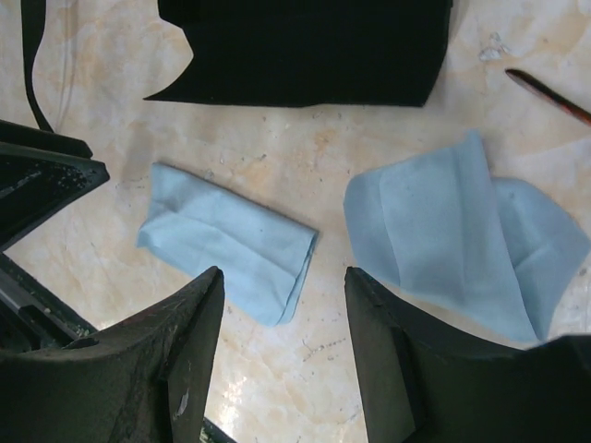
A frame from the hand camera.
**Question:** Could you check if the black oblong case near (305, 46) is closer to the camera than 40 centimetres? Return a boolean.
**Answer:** true

